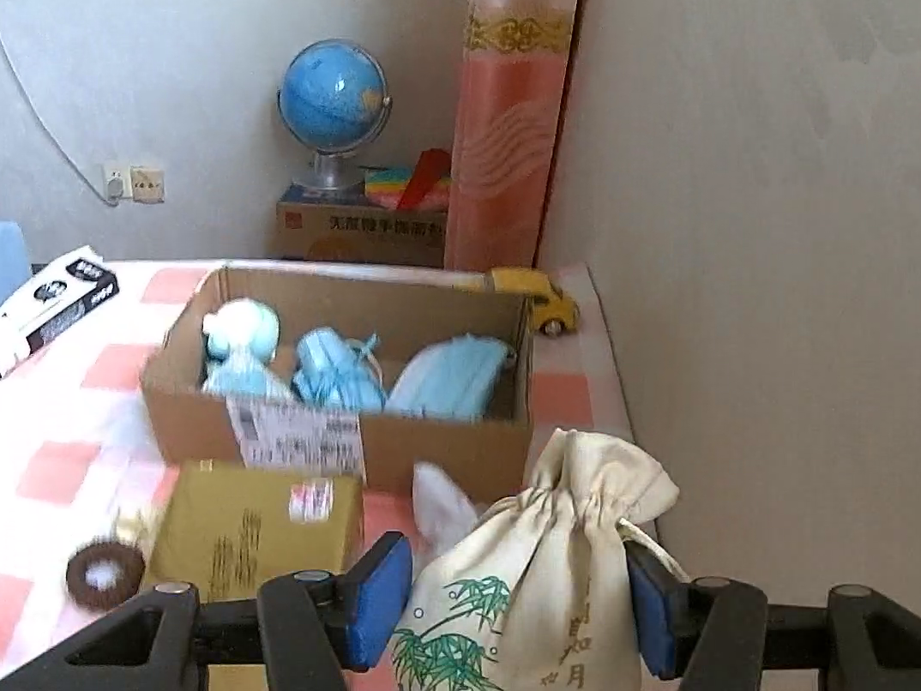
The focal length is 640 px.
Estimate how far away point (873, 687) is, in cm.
5.9
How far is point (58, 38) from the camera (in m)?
0.980
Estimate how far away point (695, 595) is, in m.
0.098
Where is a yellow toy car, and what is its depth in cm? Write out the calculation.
Position in the image: (553, 308)
Edge pixels: (501, 267), (571, 331)
Span in pixels = √((571 - 501)² + (331 - 267)²) = 95 px
Physical span ≈ 7.8 cm
Distance from the camera = focal length · physical span / span in pixels = 640 · 7.8 / 95 = 52.5 cm
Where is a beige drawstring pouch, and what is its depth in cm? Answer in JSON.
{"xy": [515, 625], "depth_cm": 12.0}
